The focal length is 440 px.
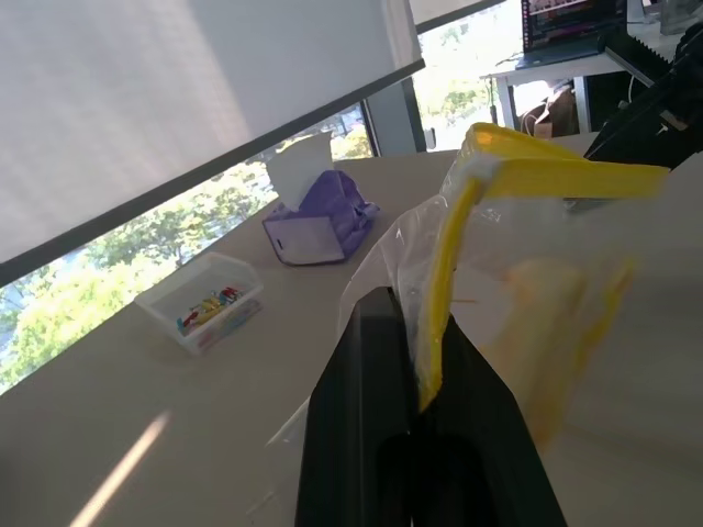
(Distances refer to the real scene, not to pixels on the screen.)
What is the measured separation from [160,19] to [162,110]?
148mm

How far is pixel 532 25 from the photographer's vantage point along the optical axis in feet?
4.617

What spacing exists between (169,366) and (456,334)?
1.322 feet

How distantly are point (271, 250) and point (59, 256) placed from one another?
1.165 feet

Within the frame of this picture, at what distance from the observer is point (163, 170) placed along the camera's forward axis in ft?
2.520

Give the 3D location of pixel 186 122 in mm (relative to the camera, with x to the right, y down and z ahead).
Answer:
(-300, -267, 786)

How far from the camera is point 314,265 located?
0.506 m

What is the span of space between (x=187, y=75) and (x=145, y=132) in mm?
134

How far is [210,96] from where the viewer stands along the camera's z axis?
813 mm

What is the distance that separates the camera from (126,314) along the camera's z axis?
539 mm

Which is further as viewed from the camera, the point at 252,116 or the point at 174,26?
the point at 252,116

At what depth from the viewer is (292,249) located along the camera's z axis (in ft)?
1.689

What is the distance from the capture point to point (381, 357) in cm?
6.7

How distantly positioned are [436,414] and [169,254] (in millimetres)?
850

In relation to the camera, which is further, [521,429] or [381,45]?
[381,45]

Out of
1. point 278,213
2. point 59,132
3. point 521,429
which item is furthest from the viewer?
point 59,132

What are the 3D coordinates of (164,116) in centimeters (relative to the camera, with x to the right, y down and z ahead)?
(-32.7, -26.6, 75.5)

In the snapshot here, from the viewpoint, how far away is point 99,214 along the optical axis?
2.311ft

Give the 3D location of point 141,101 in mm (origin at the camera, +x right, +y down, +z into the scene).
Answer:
(-352, -281, 721)

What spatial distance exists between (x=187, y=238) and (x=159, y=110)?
24.1 centimetres

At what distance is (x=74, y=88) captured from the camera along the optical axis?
2.113ft

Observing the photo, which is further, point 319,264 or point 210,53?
point 210,53

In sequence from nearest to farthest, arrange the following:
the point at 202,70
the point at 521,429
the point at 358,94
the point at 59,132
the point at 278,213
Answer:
the point at 521,429 < the point at 278,213 < the point at 59,132 < the point at 202,70 < the point at 358,94
